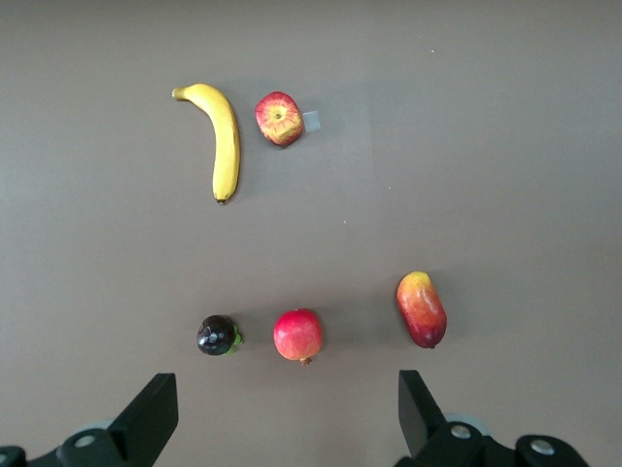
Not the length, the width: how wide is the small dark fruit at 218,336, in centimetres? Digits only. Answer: 6.4
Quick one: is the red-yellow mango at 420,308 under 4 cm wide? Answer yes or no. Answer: no
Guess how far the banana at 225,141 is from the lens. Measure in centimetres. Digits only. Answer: 57.0
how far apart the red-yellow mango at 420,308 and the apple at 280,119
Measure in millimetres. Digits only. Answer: 348
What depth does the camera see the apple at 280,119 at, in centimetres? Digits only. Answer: 53.5
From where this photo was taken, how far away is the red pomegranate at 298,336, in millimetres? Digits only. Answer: 564
